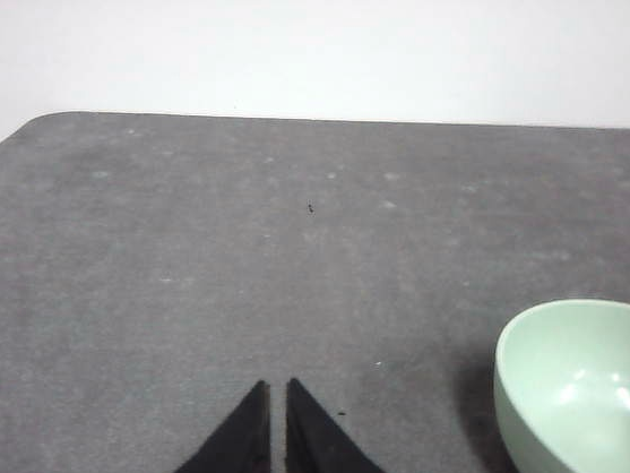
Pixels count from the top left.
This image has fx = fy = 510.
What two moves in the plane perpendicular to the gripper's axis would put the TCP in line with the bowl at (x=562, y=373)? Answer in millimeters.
right 150 and down 76
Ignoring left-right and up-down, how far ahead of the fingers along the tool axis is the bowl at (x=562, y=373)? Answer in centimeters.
13.3
